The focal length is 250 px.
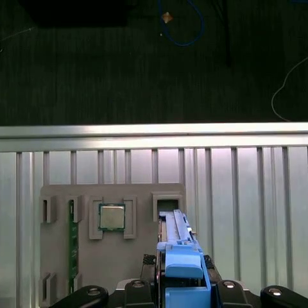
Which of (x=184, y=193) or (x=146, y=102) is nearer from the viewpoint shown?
(x=184, y=193)

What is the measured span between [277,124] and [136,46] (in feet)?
3.28

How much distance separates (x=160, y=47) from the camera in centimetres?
121.9

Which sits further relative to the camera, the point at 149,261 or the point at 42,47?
the point at 42,47

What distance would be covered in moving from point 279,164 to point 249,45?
104.8 centimetres

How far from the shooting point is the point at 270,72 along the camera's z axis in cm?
122.0

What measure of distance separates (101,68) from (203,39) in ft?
1.67

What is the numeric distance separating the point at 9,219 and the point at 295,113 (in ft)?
4.16

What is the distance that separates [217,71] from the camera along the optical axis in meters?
1.22

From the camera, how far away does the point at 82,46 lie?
1.22 m

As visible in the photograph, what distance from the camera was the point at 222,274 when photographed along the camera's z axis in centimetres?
36.7

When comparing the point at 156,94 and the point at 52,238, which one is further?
the point at 156,94

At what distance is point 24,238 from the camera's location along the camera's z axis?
36.8 cm

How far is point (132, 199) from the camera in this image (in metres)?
0.35

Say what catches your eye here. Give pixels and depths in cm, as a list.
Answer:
- small square chip (112, 217): 35.1 cm
- thin green memory stick (73, 237): 34.6 cm

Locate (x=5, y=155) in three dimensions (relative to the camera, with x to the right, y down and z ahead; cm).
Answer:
(-21.5, 0.2, 37.5)

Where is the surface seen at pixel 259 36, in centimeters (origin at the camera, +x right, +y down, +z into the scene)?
(51.8, -58.2, 123.1)

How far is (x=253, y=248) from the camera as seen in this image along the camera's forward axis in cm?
36.9
